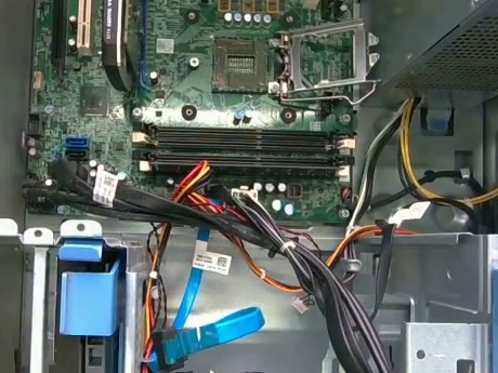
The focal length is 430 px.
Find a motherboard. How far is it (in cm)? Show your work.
Pixel: (160, 76)
Edge pixels: (32, 91), (348, 94)
Size in pixels = sqrt((348 - 32)^2 + (94 - 91)^2) = 316 px
Physical size ≈ 23.4 cm
Distance = focal length * physical size / size in pixels = 430 * 23.4 / 316 = 31.8 cm
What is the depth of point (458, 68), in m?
0.26
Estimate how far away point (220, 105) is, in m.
0.32
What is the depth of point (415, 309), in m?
0.23
